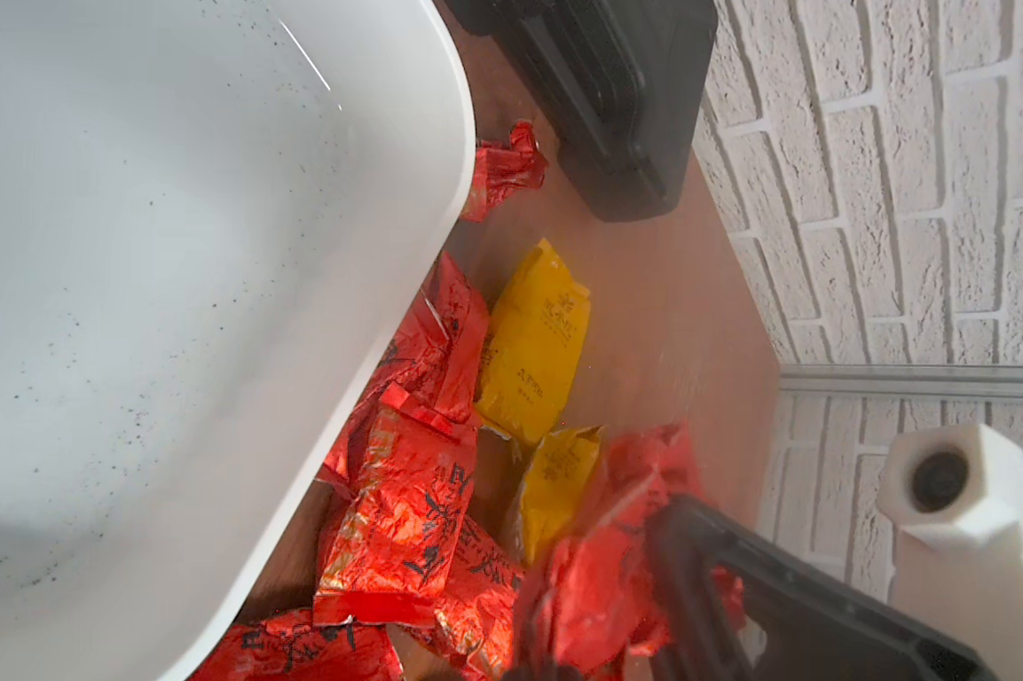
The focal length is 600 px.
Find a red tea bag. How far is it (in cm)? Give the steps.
Position in the image: (386, 551)
Endpoints: (352, 503), (458, 532)
Apparent size = √((458 − 352)² + (532 − 503)²) = 110 px
True size ≈ 5.0 cm
Distance from the camera = focal length × true size / apparent size = 600 × 5.0 / 110 = 27.3 cm
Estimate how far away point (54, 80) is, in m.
0.18
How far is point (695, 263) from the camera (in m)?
0.60
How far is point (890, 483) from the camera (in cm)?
21.6
